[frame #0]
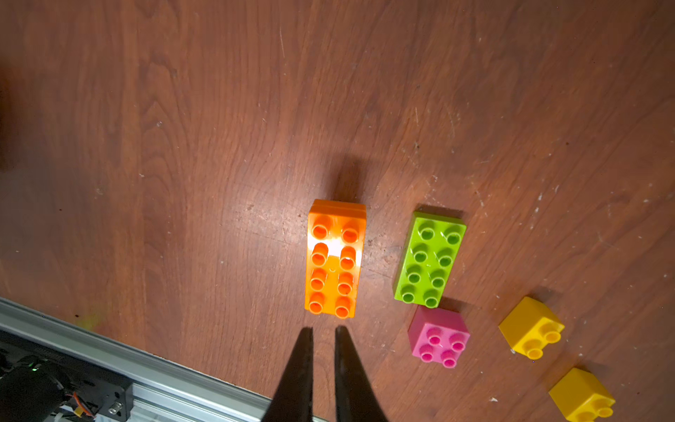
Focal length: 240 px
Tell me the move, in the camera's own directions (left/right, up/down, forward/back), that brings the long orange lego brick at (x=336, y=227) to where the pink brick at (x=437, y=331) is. 7.3 centimeters right, 7.2 centimeters down, 3.7 centimeters forward.
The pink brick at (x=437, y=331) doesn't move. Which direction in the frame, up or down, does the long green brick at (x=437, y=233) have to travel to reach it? Down.
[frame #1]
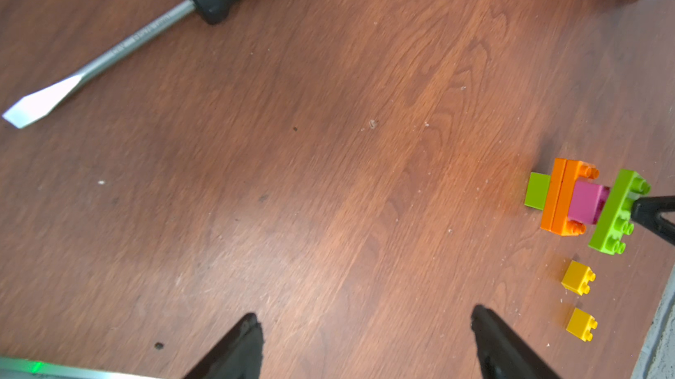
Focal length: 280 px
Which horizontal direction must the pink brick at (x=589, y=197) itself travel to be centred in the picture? Left.
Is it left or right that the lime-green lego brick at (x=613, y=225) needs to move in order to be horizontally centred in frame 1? Left.
